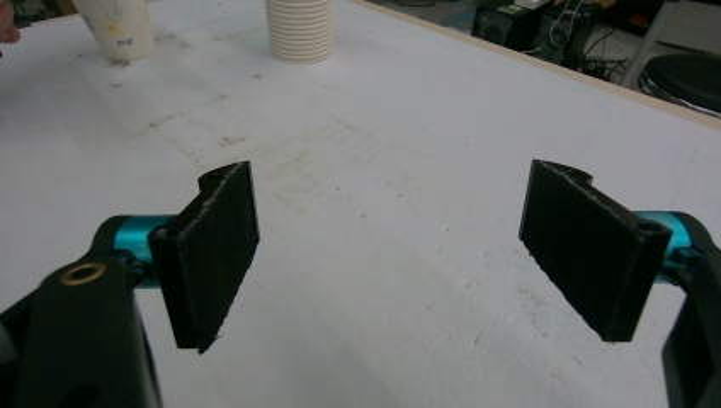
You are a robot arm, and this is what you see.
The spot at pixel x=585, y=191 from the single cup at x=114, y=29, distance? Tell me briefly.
Roughly 45.5 centimeters.
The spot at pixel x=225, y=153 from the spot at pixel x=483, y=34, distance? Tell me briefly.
Roughly 156.6 centimeters.
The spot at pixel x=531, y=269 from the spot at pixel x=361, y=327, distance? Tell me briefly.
Roughly 10.9 centimeters.
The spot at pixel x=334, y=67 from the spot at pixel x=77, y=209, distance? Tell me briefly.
Roughly 27.4 centimeters.
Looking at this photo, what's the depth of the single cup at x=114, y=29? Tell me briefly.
It's about 37.6 centimeters away.
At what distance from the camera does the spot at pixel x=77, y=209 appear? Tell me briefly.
It's 24.5 centimeters away.
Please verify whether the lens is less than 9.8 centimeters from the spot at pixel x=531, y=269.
no
